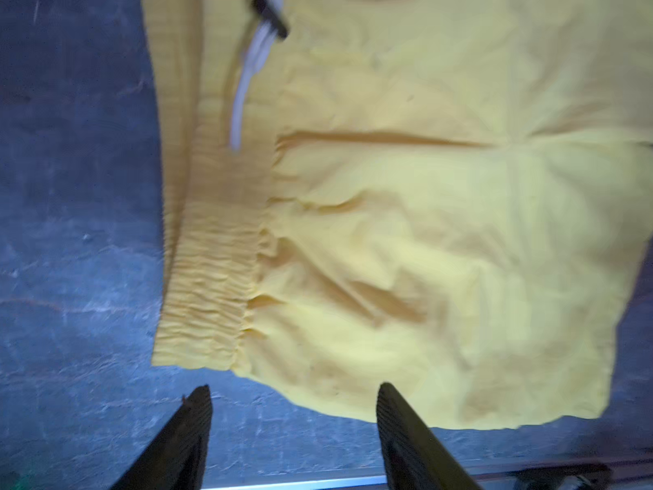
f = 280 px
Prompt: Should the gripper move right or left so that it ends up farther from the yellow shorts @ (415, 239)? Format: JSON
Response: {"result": "left"}

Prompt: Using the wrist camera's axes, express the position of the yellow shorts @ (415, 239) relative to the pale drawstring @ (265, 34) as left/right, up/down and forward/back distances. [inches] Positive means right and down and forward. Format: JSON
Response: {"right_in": 4, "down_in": 4, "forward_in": 2}

